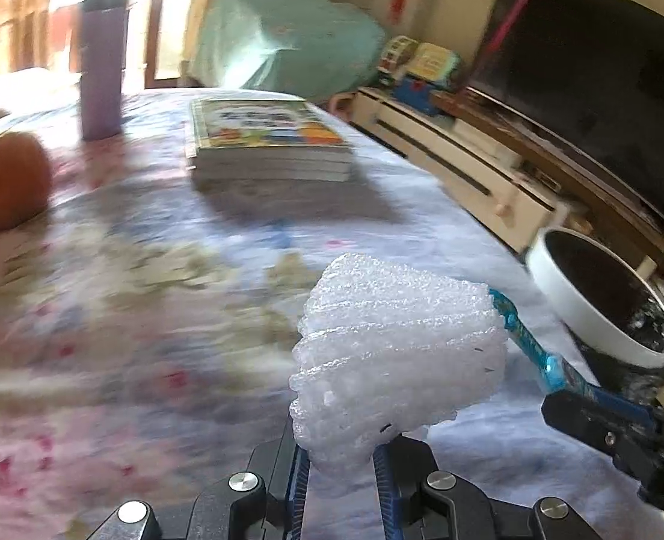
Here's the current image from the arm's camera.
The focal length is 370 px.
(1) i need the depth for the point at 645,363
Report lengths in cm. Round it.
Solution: 25 cm
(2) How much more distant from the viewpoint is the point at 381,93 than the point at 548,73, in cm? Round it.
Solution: 58 cm
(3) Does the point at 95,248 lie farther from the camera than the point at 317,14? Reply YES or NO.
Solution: NO
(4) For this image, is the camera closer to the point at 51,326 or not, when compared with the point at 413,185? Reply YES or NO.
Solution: YES
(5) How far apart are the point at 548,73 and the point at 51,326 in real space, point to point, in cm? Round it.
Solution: 165 cm
